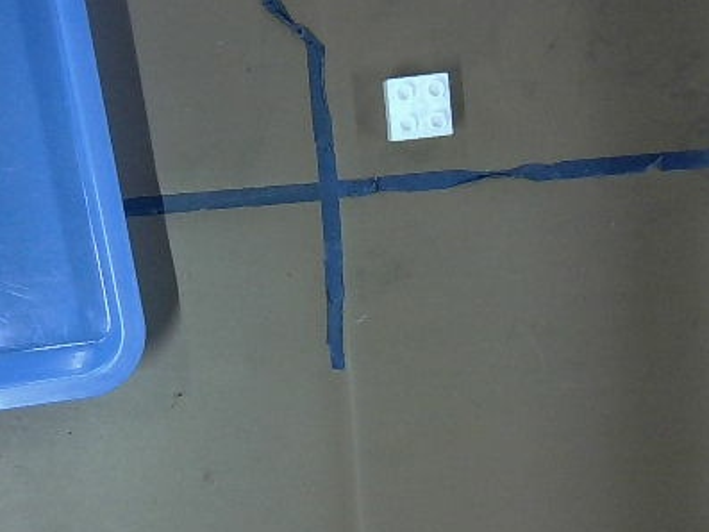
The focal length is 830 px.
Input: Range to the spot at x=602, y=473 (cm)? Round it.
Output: 49
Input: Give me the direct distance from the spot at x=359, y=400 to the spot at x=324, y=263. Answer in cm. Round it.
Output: 8
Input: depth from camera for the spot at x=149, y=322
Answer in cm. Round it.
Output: 46
